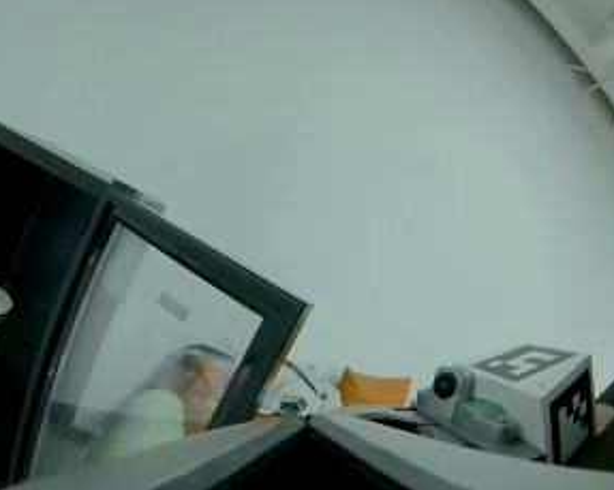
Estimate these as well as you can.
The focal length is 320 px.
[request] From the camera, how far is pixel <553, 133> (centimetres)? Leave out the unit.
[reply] 131.8
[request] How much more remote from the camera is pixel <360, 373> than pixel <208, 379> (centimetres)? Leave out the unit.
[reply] 73.8
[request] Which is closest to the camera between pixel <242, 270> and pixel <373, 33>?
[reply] pixel <242, 270>
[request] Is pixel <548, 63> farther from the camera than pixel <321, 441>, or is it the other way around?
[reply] pixel <548, 63>
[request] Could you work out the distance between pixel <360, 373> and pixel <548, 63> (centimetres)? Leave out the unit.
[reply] 175.4
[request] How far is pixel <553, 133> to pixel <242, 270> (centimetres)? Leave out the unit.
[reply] 167.1
